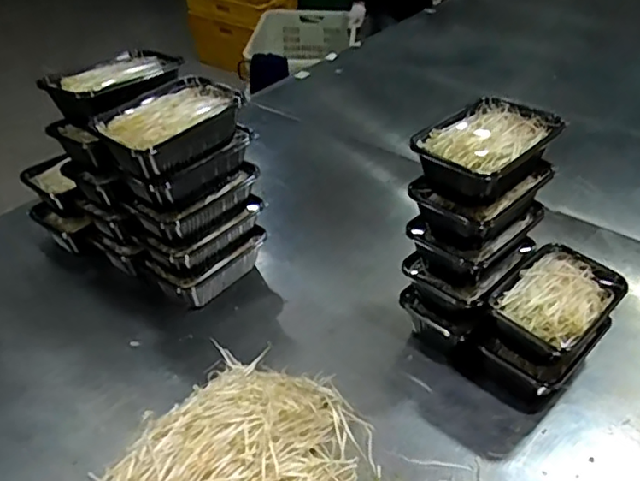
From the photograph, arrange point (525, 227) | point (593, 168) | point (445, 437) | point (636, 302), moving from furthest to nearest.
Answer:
point (593, 168), point (636, 302), point (525, 227), point (445, 437)

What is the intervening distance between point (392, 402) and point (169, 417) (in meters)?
0.28

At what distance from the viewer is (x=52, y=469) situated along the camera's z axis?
0.74m

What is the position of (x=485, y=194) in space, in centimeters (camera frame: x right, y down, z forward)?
(19.3, -5.3, 68.8)

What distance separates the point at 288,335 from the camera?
2.884 feet

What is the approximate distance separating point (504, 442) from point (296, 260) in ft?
1.45

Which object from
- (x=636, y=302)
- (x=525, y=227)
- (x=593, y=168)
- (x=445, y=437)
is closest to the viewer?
(x=445, y=437)

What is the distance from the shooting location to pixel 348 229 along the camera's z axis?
1076 millimetres

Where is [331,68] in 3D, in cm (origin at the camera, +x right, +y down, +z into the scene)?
(3.2, -48.6, 169.0)

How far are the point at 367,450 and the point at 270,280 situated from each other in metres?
0.35

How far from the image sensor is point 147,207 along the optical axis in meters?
0.84

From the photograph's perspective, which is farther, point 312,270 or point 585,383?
point 312,270

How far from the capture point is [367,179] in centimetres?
127.2

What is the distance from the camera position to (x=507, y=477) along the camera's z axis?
69.5 cm

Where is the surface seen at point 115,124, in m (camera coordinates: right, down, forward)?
(-0.256, -0.145, 0.768)

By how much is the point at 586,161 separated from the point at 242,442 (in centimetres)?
90.6

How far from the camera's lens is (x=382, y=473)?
703 mm

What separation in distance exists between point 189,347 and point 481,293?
1.351 ft

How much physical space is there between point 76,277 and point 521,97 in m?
1.21

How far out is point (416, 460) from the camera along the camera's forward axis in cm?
71.1

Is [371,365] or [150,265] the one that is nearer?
[371,365]

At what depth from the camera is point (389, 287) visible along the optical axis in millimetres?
951

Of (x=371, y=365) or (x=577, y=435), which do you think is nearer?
(x=577, y=435)
